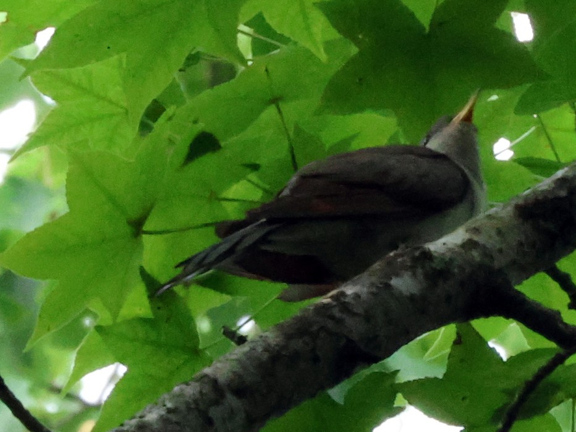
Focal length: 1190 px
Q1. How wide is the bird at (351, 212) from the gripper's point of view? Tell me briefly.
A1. About 6.8 cm.

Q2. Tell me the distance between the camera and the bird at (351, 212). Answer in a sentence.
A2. It's 69.8 cm away.

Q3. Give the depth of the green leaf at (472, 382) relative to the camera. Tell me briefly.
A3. Estimated at 57.6 cm.

